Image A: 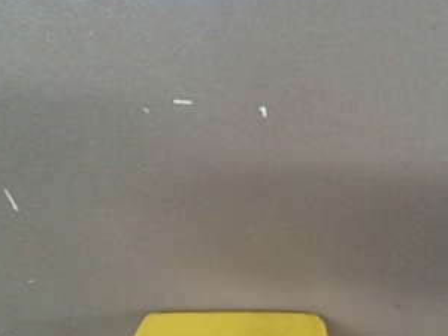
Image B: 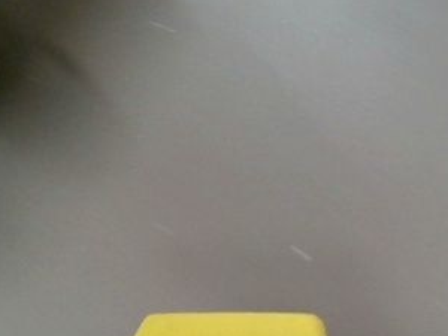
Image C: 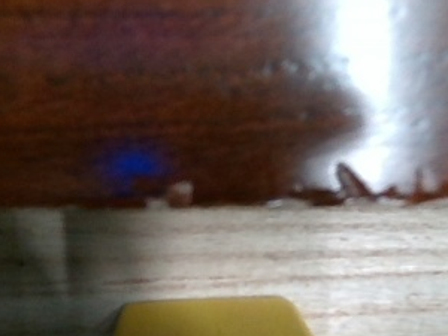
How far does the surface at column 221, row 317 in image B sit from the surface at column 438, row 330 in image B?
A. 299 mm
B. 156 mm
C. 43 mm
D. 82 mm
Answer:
A
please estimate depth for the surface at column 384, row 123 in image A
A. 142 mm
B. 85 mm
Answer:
A
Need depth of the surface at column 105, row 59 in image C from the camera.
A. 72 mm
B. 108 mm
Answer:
A
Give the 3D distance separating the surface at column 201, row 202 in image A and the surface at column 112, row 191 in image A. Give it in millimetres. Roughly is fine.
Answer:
24 mm
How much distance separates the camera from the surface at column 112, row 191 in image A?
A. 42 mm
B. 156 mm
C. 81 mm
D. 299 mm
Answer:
B
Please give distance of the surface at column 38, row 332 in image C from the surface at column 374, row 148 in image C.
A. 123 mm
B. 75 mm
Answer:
A
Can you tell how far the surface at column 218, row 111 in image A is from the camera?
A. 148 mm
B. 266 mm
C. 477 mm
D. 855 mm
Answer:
A
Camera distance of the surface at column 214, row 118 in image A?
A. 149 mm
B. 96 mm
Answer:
A
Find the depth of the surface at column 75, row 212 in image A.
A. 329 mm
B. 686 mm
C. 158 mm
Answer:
C
